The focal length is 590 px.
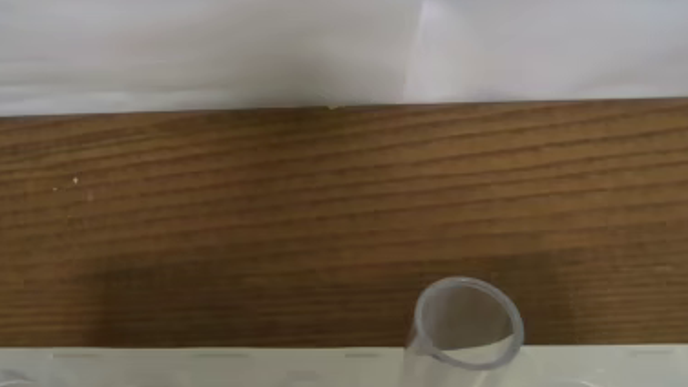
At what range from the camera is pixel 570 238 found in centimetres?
25.0

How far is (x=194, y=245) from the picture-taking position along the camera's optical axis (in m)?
0.241

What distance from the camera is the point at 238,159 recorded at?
0.866 ft

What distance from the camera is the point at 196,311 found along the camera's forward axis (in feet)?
0.740

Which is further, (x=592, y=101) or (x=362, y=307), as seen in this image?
(x=592, y=101)

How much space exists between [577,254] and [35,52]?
0.240 m

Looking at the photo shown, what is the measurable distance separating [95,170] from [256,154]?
0.238 ft

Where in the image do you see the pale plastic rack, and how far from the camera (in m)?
[62,382], 0.121 m

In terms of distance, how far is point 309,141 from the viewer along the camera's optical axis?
27.1 cm

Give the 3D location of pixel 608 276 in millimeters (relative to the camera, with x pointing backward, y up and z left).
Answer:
(-241, -33, -105)

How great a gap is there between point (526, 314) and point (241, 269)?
0.370ft

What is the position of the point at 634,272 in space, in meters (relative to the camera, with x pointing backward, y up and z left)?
(-0.243, -0.032, -0.116)

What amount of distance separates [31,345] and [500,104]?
0.229m

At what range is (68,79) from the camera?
0.257m

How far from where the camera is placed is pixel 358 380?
0.409 feet

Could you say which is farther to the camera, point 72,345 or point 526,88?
point 526,88

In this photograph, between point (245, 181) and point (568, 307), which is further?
point (245, 181)

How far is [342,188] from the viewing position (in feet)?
0.846
